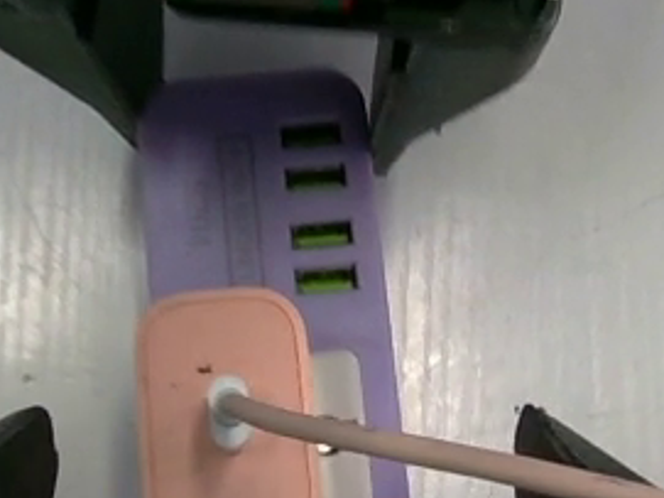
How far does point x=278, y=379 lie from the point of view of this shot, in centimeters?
15.1 cm
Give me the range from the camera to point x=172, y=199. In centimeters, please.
20.1 cm
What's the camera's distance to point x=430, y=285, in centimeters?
23.2 cm
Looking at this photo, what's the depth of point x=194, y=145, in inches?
8.0 in
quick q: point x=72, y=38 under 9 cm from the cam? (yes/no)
no
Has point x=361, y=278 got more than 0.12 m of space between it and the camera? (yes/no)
yes
